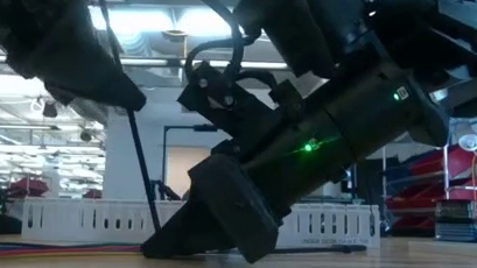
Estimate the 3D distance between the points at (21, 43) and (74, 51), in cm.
4.9
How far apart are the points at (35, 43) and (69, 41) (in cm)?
3.0
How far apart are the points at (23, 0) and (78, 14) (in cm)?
4.0
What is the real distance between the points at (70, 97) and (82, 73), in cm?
10.9
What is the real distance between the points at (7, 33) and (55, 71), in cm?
4.1
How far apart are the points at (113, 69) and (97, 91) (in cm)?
2.0
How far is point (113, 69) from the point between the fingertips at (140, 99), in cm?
2.8
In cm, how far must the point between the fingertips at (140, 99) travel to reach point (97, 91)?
3.2
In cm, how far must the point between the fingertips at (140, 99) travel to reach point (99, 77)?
3.3
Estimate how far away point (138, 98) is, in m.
0.282
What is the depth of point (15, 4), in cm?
23.9
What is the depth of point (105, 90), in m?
0.274
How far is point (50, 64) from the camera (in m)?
0.260
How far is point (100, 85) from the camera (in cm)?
27.3
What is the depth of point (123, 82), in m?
0.277
